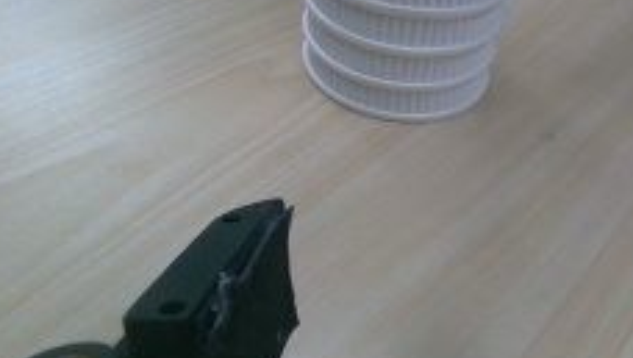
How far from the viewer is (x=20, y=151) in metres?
0.214

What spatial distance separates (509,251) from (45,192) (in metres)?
0.147

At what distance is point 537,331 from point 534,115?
0.102 metres

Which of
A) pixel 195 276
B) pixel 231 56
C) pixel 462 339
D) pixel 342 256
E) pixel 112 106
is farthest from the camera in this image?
pixel 231 56

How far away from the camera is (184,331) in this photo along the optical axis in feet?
0.228

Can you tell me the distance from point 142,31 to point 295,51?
6.3cm

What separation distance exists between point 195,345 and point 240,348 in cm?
1.2

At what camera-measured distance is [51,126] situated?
223mm

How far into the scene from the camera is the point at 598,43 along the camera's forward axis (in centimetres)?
27.6

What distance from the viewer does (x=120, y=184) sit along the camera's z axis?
20.5 cm

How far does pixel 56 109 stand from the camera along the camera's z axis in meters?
0.229

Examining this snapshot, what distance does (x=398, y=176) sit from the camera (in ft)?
0.688

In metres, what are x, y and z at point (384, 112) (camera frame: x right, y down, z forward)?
(0.026, -0.025, 0.227)

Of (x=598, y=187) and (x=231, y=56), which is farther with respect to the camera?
(x=231, y=56)

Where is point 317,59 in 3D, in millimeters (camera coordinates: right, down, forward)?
(2, -45, 233)

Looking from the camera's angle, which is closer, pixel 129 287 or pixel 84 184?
pixel 129 287

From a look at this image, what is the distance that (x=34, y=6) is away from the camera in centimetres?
27.5

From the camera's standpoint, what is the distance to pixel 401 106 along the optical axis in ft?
0.734

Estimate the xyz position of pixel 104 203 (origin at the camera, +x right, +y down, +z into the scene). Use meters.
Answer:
(-0.064, 0.008, 0.199)

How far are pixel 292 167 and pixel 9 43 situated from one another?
127mm

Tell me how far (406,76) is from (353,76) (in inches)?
0.76

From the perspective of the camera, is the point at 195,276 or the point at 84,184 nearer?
the point at 195,276

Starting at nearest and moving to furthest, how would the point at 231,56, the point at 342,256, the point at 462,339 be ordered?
1. the point at 462,339
2. the point at 342,256
3. the point at 231,56
